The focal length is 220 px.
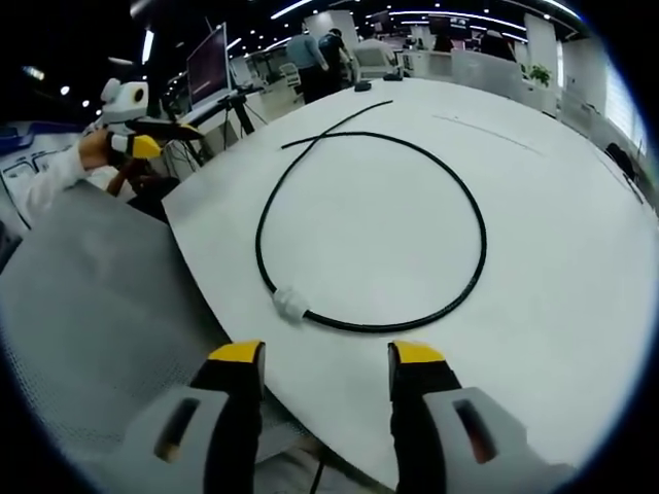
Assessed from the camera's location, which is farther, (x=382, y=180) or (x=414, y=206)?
(x=382, y=180)

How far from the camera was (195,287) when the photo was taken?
260 mm

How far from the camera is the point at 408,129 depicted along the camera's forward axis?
14.46 inches

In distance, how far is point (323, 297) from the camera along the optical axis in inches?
7.38

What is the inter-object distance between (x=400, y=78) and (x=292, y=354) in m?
1.10

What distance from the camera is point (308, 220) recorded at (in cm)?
25.5

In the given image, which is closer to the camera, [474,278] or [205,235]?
[474,278]

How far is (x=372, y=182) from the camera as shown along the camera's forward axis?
0.28 metres

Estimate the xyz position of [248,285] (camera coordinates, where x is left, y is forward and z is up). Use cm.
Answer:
(8.5, 21.4, -3.9)

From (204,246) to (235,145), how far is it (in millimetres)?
397

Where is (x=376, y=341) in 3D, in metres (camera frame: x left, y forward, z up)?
(-0.036, 0.153, -0.071)

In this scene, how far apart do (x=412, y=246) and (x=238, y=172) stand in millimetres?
364

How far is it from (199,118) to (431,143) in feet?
1.76

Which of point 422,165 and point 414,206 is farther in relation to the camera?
point 422,165

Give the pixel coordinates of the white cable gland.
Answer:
(289, 304)

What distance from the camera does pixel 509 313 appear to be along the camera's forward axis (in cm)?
13.3

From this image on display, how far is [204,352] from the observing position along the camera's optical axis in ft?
0.58

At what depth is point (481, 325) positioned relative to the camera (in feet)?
0.45
